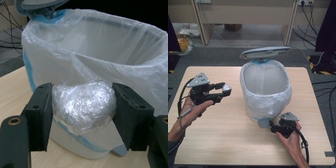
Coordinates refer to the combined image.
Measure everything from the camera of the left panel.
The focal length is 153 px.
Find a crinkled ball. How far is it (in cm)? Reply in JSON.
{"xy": [82, 103], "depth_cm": 8.7}
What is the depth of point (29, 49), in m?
0.199
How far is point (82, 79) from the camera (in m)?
0.171
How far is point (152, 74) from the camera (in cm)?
15.6
